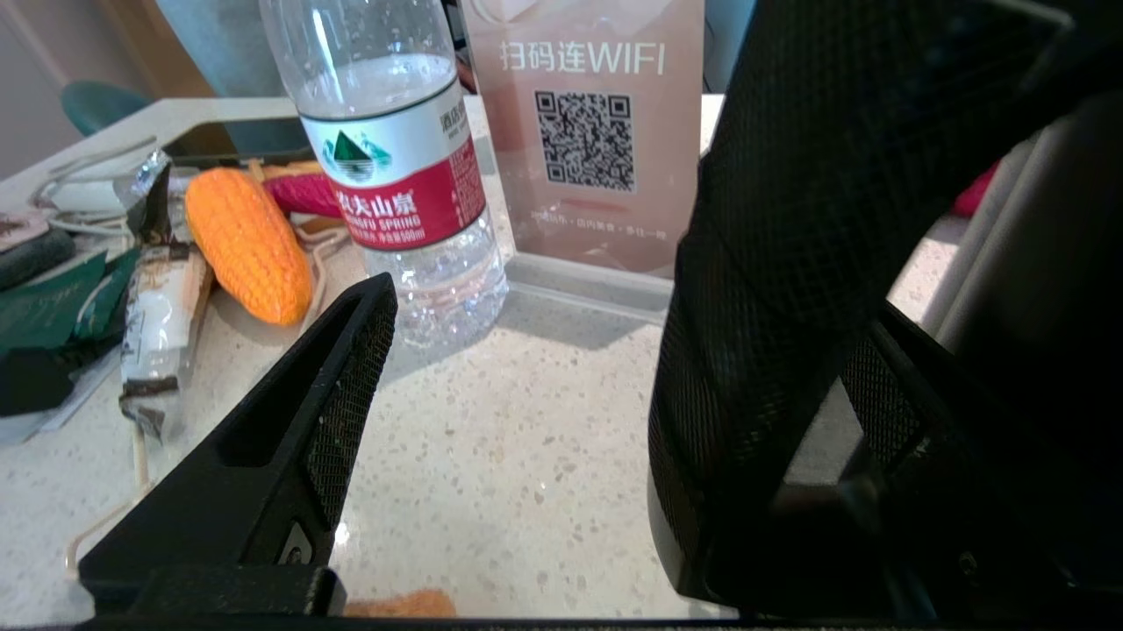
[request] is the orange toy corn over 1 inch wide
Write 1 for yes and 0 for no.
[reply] 1
